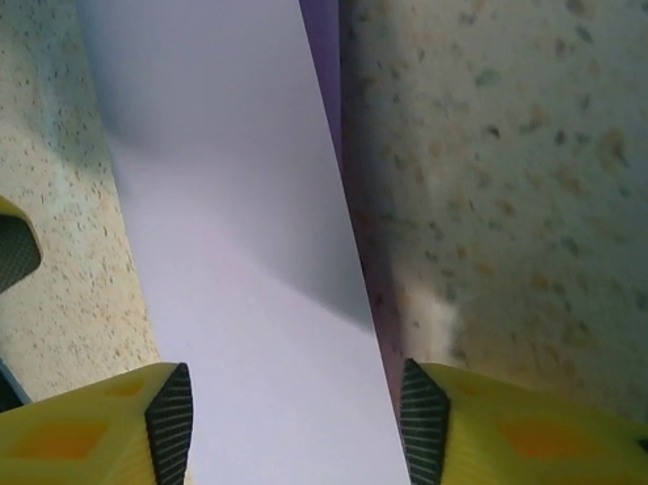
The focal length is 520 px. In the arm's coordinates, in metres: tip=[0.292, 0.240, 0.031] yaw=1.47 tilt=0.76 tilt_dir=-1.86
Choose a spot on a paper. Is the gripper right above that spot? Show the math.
Paper: pixel (227, 174)
Going straight down, the gripper lands at: (370, 333)
Error right in the image: about -0.044 m
Error up in the image: about 0.026 m
Image right, in the arm's axes = (cos(yaw), sin(yaw)) = (cos(1.47), sin(1.47)) = (0.101, 0.995)
Image up, in the arm's axes = (-sin(yaw), cos(yaw)) = (-0.995, 0.101)
Move = error right * image right + error up * image up = -0.044 * (0.101, 0.995) + 0.026 * (-0.995, 0.101) = (-0.030, -0.041) m
Target = tip + move = (0.292, 0.240) + (-0.030, -0.041) = (0.262, 0.199) m
Length of the move = sqrt((-0.030)^2 + (-0.041)^2) = 0.051 m
Lined up (within 0.02 m)? 0.051 >= 0.02, so no
